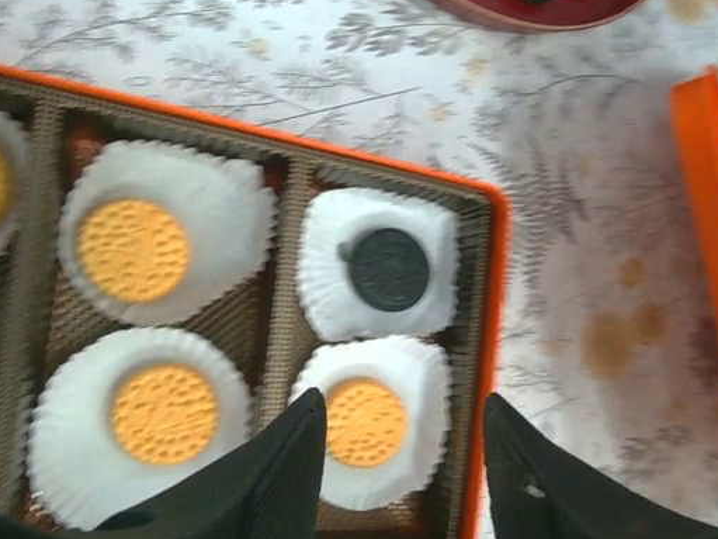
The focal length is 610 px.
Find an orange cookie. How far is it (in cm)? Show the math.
Position in the image: (368, 415)
Opposite edges: (368, 379), (368, 466)
Span in pixels = 466 - 379 = 87 px
Actual span ≈ 4.7 cm
Distance = focal length · actual span / span in pixels = 610 · 4.7 / 87 = 33.0 cm
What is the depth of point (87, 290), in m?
0.273
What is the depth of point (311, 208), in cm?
31.5
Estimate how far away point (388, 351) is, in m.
0.336
